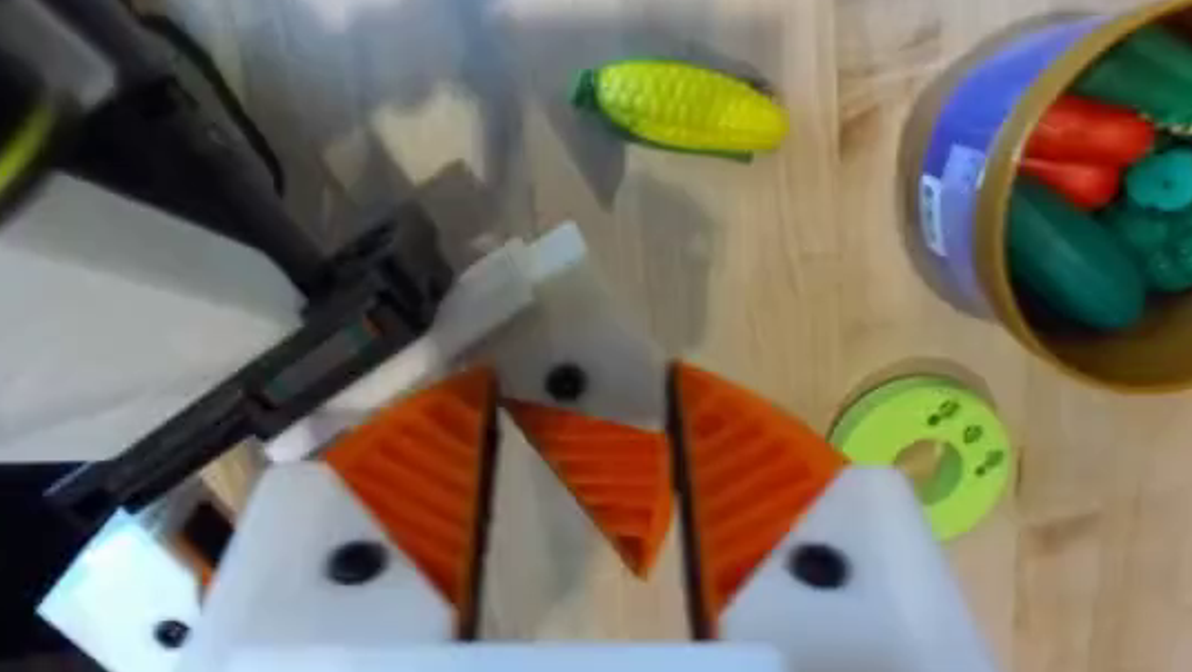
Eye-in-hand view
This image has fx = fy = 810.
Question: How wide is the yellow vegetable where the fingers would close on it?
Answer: About 1.3 in.

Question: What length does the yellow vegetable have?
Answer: I make the yellow vegetable about 3.5 in.

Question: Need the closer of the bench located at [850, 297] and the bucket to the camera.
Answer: The bucket is closest.

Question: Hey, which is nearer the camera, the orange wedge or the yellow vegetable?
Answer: I'd say the orange wedge.

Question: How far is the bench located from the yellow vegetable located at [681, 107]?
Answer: Around 5.1 in.

